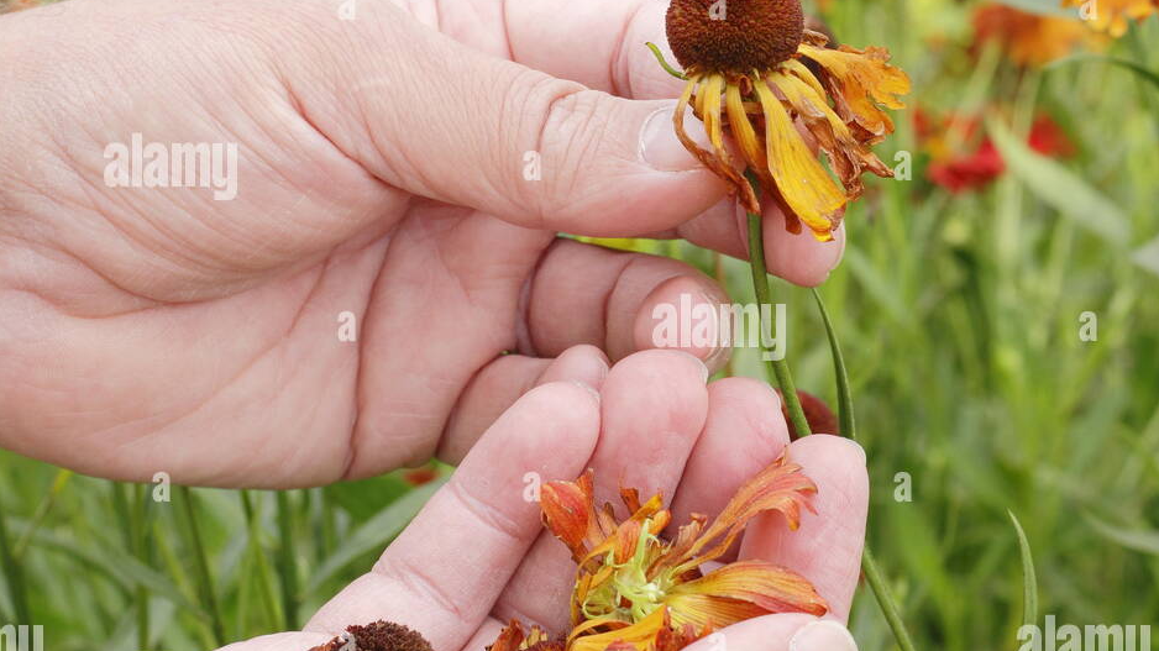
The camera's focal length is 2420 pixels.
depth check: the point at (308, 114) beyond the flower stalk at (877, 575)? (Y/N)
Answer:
Y.
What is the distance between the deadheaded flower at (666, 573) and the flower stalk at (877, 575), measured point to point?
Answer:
Approx. 2 inches.
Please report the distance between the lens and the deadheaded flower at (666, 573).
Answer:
Approx. 17 inches.
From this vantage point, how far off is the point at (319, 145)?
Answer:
Approx. 19 inches.
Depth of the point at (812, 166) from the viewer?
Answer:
Approx. 17 inches.
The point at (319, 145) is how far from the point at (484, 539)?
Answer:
Approx. 3 inches.
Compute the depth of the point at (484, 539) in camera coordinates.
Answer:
Approx. 18 inches.
